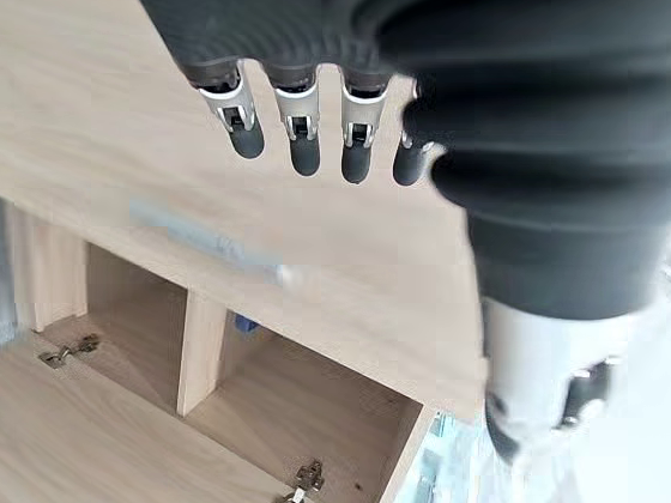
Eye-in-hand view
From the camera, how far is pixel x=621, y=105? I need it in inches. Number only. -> 1.7
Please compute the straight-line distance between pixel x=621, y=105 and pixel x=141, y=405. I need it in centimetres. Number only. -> 76.7
